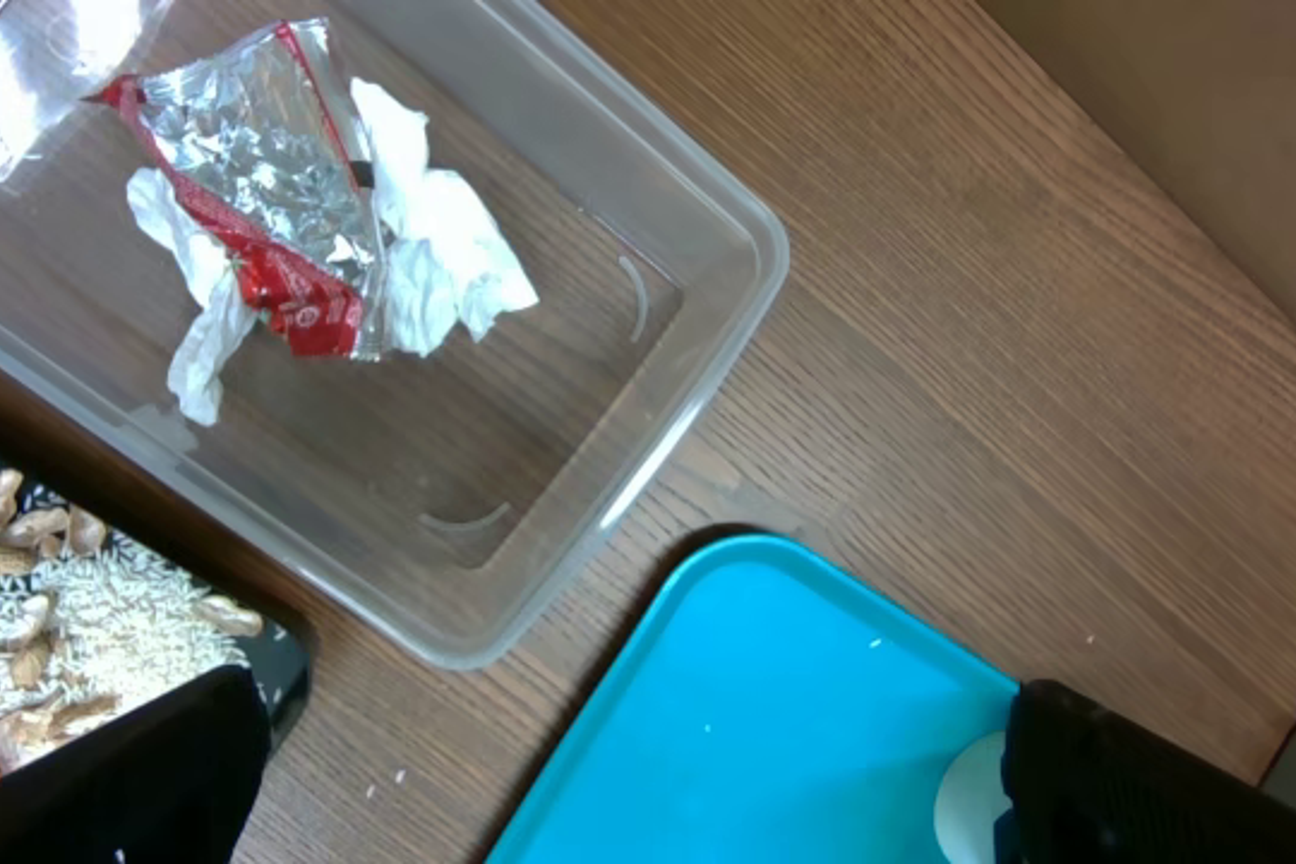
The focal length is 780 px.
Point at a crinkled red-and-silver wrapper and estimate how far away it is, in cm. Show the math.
Location: (243, 118)
Edge pixels: (210, 59), (312, 354)
Apparent size = √((312 - 210)² + (354 - 59)²) = 312 px
True size ≈ 10.6 cm
Depth = focal length × true size / apparent size = 780 × 10.6 / 312 = 26.5 cm
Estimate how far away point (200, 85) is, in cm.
26.5
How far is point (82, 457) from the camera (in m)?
0.319
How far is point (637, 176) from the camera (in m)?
0.289
